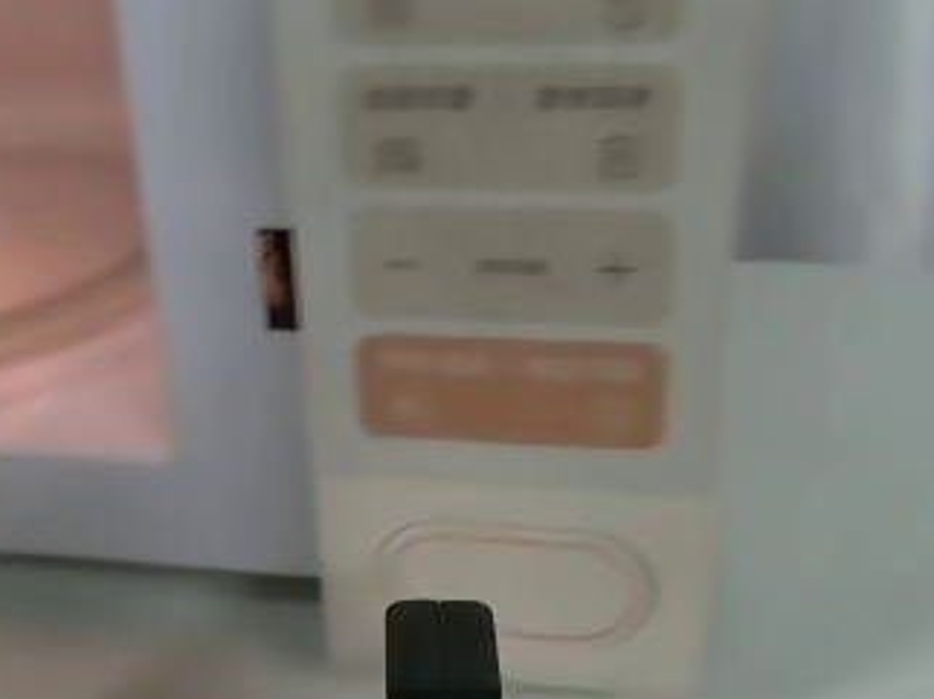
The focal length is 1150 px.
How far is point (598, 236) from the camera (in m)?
0.204
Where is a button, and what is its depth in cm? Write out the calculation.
Pixel: (514, 584)
Edge pixels: (384, 585), (654, 585)
Span in pixels = 654 − 384 = 270 px
Actual span ≈ 5.6 cm
Depth = focal length × actual span ÷ span in pixels = 1150 × 5.6 ÷ 270 = 23.9 cm
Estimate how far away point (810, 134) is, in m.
0.528
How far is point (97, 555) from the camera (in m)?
0.287
